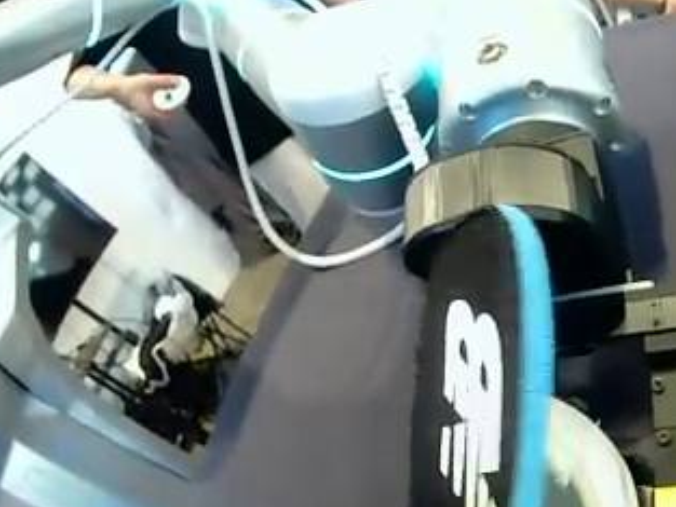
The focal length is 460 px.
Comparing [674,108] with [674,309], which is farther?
[674,108]

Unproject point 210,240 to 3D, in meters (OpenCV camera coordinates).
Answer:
(-0.924, -0.128, 3.224)

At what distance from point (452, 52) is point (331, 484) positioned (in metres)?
0.286

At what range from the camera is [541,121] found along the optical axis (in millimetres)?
184

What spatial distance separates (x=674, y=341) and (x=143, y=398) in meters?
2.334

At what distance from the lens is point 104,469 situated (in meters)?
0.623

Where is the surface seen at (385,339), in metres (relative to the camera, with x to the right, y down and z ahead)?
(0.038, 0.069, 0.360)

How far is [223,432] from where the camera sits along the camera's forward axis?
0.452 m

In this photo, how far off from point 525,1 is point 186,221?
10.258 feet

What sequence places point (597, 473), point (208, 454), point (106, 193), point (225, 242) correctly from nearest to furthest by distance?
point (597, 473) < point (208, 454) < point (106, 193) < point (225, 242)

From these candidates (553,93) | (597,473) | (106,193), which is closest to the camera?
(597,473)

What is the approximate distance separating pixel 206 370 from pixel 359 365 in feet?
7.095

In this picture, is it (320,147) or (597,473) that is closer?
(597,473)

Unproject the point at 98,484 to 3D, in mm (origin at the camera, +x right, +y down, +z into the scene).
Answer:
(-407, 320, 587)

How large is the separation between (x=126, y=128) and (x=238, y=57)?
286.3 centimetres

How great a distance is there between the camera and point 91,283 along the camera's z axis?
2583mm

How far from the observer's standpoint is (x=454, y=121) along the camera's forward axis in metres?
0.210

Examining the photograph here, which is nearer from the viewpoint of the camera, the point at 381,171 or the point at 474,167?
the point at 474,167

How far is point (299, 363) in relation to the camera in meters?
0.429

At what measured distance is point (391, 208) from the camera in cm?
37.6

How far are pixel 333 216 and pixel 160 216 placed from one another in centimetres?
266.3

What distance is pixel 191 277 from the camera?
121.69 inches

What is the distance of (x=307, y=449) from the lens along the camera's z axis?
33.7 cm
